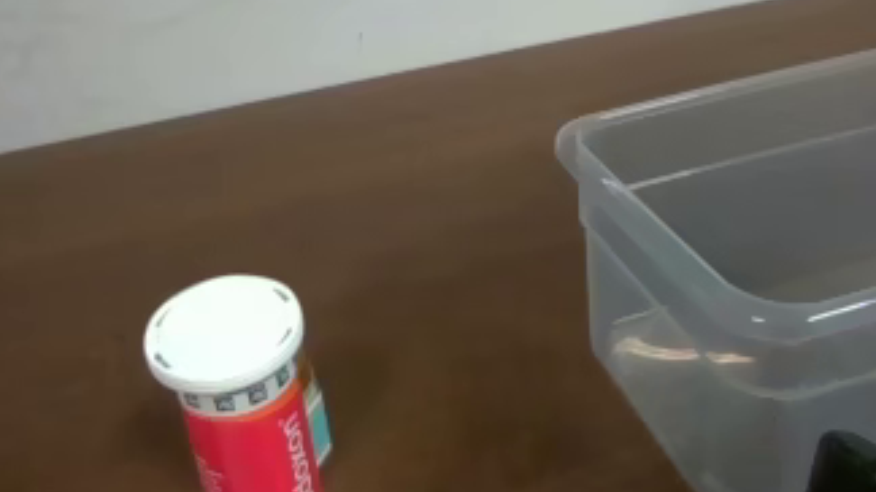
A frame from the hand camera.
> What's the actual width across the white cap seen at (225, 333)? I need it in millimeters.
32
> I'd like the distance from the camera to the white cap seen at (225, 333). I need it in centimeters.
18.3
